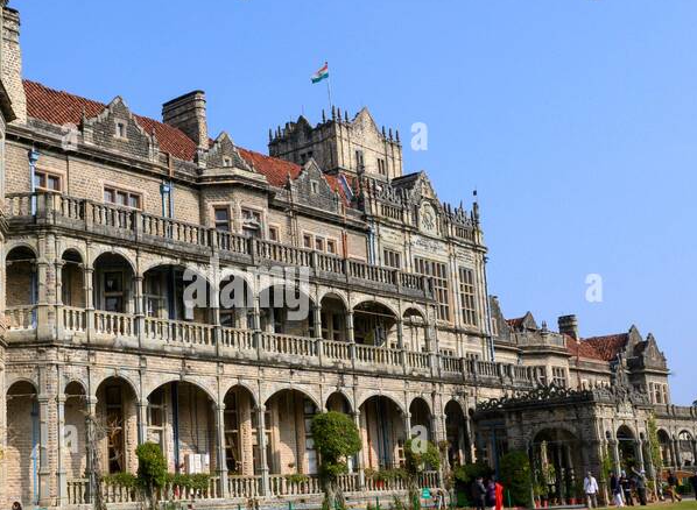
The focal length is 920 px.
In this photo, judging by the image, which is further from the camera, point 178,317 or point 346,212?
point 346,212

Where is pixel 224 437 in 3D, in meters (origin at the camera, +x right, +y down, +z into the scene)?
(-5.00, 7.35, 36.35)

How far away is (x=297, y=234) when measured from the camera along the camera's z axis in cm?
4464

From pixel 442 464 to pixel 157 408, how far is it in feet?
56.2

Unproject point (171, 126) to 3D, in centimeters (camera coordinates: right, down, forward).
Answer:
(-875, -633, 4550)

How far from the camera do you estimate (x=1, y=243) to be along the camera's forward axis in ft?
99.6

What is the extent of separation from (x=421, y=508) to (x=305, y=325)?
33.5 ft

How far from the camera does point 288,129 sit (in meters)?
56.3

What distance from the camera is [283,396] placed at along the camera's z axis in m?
41.3

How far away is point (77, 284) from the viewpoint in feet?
114

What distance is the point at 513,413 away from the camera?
50139 mm

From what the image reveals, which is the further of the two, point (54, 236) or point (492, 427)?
point (492, 427)

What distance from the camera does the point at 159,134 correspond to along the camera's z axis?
42.4 meters

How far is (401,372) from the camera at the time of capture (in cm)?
4544

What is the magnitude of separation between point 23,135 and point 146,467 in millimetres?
12914

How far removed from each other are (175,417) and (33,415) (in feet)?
22.1

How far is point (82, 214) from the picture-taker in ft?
108

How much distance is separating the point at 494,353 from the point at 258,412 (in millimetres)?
28395

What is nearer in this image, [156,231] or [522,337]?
[156,231]

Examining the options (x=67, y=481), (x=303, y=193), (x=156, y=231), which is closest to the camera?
(x=67, y=481)

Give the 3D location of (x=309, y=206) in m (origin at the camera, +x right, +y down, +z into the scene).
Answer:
(-1.97, -2.33, 45.53)

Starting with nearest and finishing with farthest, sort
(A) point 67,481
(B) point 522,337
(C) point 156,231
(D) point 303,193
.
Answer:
(A) point 67,481 → (C) point 156,231 → (D) point 303,193 → (B) point 522,337

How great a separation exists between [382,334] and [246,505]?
1598cm
